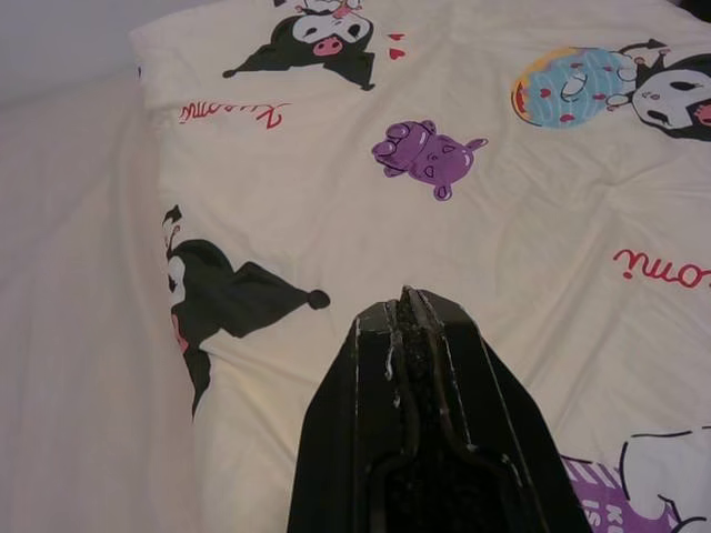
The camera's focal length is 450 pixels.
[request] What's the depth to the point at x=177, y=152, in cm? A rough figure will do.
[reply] 47
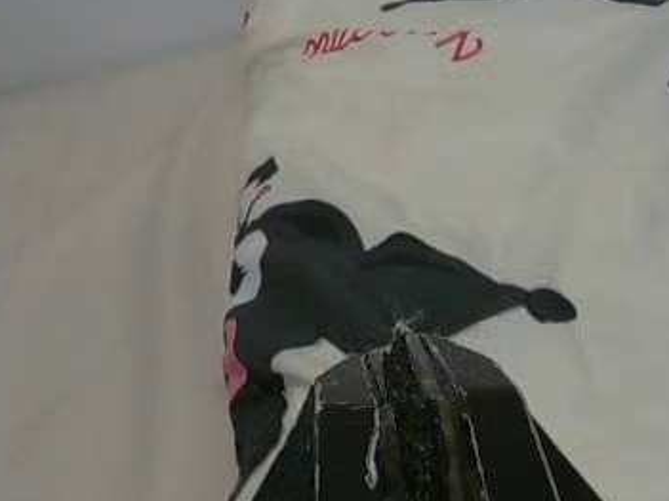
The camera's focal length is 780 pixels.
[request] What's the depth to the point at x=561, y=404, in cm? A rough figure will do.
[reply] 22
